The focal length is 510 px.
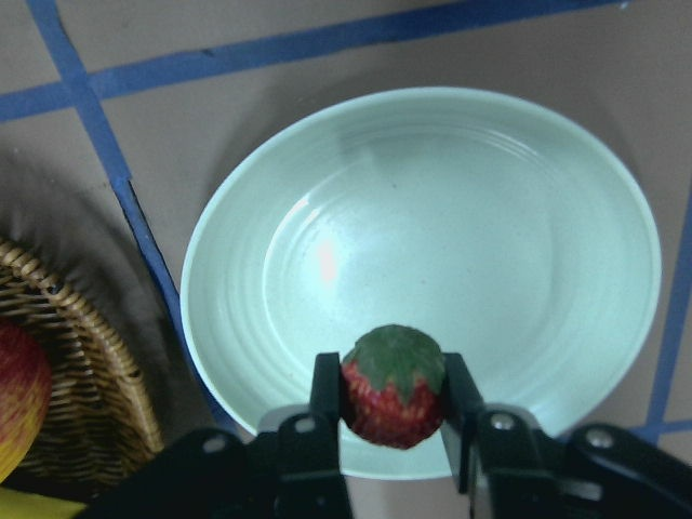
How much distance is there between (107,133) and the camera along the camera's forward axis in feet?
0.63

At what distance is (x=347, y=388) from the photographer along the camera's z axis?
5.44 inches

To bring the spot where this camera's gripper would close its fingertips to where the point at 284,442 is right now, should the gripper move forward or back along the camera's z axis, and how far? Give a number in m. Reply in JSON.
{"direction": "back", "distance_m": 0.055}

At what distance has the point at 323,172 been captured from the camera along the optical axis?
0.19m

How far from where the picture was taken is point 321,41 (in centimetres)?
17.6

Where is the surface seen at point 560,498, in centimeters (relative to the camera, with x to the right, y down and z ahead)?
(3.3, 3.8, 7.9)

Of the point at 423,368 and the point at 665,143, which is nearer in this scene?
the point at 423,368

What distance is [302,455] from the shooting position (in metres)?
0.10

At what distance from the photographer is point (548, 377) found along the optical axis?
0.24 m

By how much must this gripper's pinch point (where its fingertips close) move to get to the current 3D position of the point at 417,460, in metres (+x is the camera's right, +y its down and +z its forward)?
(0.021, 0.066, 0.102)

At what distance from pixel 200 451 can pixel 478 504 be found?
0.06m

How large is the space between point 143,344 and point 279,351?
69mm

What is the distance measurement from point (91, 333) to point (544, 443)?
0.17 metres

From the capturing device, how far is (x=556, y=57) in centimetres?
18.2

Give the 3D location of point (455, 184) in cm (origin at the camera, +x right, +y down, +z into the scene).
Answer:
(3.9, -2.9, 19.7)

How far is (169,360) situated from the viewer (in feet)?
0.83

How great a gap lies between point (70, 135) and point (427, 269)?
15.1 cm

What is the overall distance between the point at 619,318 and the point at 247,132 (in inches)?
6.88

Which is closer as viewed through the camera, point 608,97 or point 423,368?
point 423,368

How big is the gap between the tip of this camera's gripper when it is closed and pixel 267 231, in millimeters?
79

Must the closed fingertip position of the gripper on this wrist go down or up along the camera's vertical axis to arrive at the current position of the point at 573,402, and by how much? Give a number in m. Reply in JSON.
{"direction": "down", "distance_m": 0.031}

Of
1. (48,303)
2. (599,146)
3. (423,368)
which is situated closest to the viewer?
(423,368)

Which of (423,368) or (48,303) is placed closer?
(423,368)

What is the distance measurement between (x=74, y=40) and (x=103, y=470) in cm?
22.2

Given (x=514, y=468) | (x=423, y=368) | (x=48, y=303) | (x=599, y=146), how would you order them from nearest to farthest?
1. (x=514, y=468)
2. (x=423, y=368)
3. (x=599, y=146)
4. (x=48, y=303)

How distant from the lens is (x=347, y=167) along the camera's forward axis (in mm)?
188

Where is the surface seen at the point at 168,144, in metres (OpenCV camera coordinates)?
(-0.072, -0.044, 0.194)
